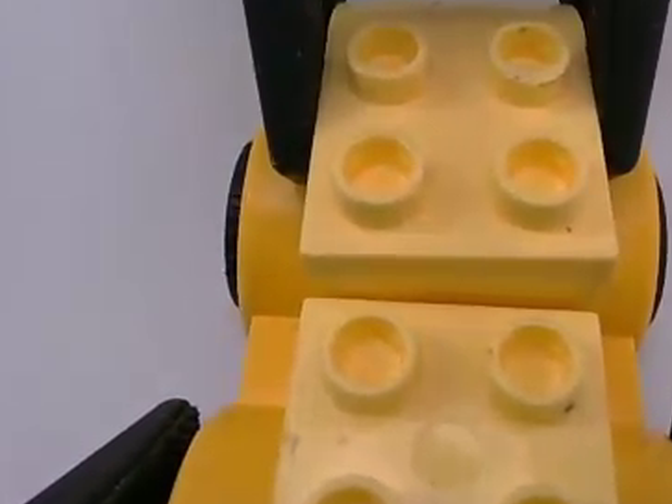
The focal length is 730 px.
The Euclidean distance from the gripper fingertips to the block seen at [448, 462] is 31 mm.
